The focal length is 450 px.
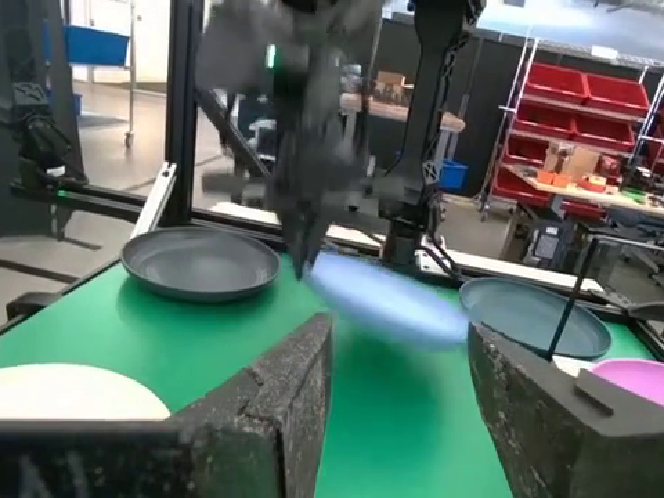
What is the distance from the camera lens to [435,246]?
71.0cm

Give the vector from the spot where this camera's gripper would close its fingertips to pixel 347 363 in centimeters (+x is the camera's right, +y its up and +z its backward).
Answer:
(0.1, -9.5, -33.6)

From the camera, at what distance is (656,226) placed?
3.084 meters

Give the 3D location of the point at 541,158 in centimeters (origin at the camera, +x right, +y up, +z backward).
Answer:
(163.3, 70.4, -340.6)

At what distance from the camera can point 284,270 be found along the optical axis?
613 mm

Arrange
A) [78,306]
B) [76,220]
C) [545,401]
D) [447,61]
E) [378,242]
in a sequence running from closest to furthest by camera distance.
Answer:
[545,401] → [78,306] → [447,61] → [378,242] → [76,220]

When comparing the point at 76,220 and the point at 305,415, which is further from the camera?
the point at 76,220

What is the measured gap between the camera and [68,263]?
7.096 ft

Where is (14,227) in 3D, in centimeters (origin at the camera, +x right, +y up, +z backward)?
(-160.3, 10.8, -231.5)

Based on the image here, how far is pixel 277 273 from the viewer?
55.2 cm

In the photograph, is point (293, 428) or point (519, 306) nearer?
point (293, 428)

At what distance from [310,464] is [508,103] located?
3.719 metres

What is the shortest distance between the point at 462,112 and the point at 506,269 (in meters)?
3.015

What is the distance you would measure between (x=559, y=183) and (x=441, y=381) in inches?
101.93

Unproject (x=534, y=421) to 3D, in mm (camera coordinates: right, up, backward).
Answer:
(33, -28, -71)

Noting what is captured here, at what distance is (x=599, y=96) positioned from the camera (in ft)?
10.506

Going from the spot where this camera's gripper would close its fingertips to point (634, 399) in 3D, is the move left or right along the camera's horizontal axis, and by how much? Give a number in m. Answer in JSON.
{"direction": "right", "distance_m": 0.029}

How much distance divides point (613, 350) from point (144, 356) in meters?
0.548

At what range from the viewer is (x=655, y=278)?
10.355 ft

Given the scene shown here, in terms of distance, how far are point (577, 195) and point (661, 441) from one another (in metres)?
2.825

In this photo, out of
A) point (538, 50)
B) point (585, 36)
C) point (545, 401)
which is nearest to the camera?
point (545, 401)

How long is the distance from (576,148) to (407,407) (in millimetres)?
2814

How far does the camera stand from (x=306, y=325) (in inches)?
3.85

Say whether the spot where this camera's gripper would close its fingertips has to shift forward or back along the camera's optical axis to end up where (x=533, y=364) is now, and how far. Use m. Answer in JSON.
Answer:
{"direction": "back", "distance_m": 0.033}

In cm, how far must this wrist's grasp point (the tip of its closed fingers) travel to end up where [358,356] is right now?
36.1

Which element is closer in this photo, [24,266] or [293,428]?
[293,428]

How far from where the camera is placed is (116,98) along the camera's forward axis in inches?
170.53
